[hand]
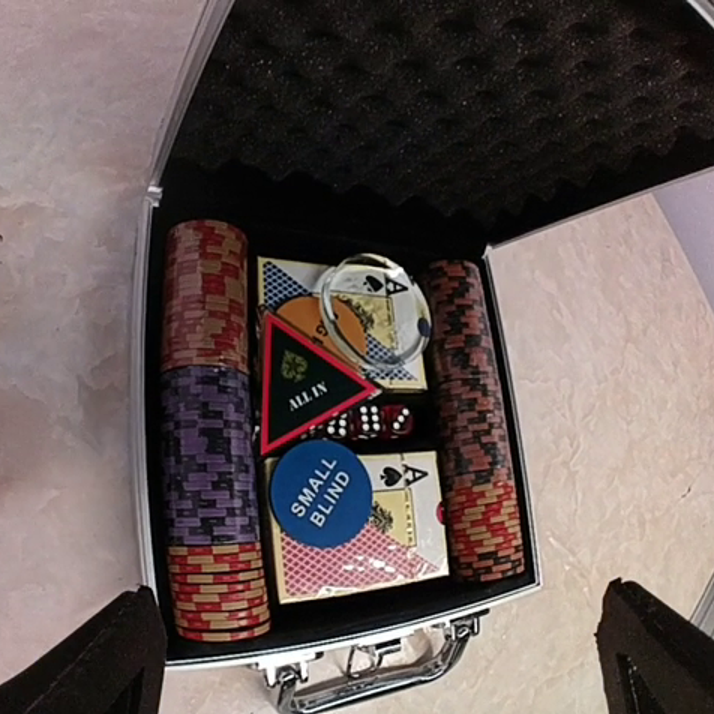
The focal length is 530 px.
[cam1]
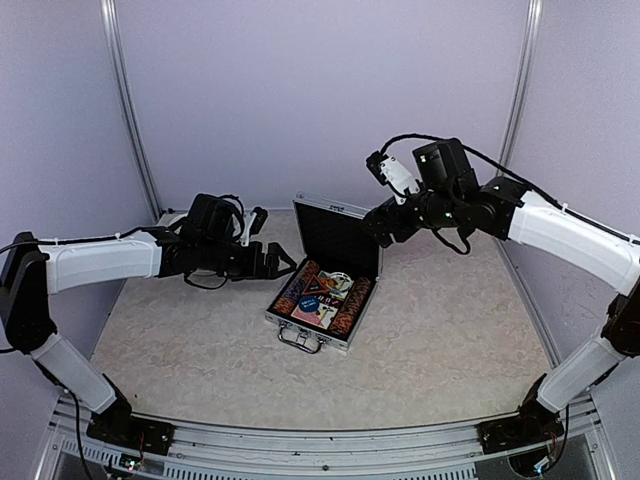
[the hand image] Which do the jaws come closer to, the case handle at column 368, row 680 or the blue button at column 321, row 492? The blue button
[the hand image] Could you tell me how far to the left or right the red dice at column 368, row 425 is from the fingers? Left 0.1 inches
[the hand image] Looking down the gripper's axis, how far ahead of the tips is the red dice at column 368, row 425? 6.2 inches
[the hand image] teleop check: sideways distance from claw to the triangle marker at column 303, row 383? Left 1.2 inches
